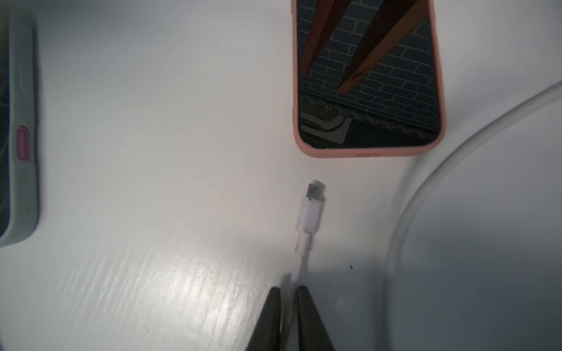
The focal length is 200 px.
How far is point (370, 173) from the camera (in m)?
0.11
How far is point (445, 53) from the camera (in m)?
0.11
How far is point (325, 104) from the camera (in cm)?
10.6
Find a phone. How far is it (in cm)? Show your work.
Pixel: (369, 108)
Edge pixels: (293, 78), (440, 77)
Span in the image = sqrt((440 - 293)^2 + (78 - 77)^2) = 147 px
Actual span ≈ 7.8 cm
Distance from the camera = focal length * actual span / span in the image = 200 * 7.8 / 147 = 10.6 cm
